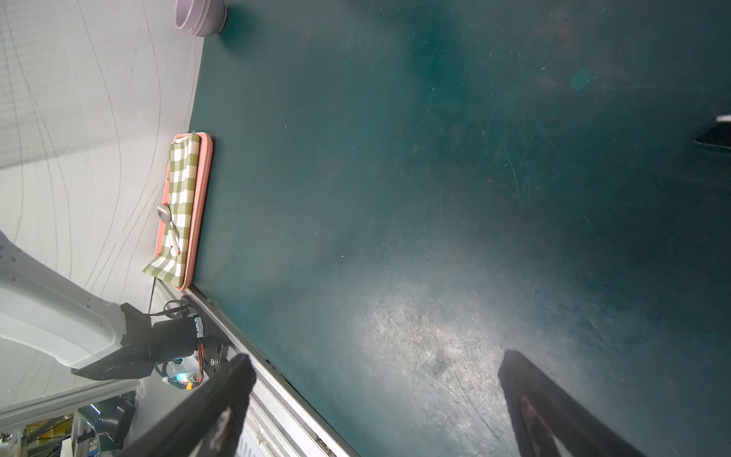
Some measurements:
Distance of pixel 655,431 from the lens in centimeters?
14.0 centimetres
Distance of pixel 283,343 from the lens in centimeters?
33.2 centimetres
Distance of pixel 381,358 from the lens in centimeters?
24.5 centimetres
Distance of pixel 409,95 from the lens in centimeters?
25.6 centimetres
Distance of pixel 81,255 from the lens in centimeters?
57.5 centimetres
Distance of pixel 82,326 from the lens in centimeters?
31.7 centimetres
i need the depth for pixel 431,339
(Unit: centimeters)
21.8 centimetres
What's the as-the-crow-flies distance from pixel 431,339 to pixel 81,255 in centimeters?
78.8 centimetres
